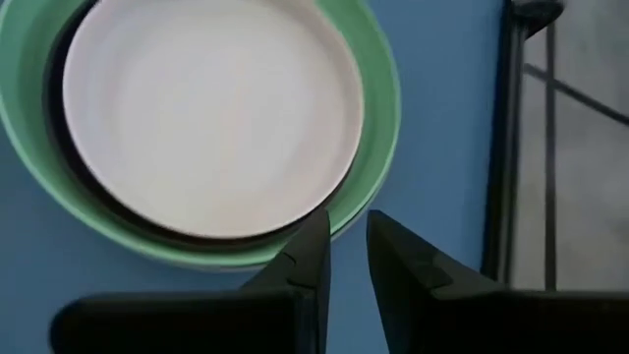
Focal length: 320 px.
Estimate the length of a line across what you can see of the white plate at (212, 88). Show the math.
Real size ≈ 18.5 cm
Opposite edges: (67, 119), (362, 119)
Size in the image = 362 − 67 = 295 px
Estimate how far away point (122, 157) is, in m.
0.196
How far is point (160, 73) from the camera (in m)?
0.216
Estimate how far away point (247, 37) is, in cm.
23.9
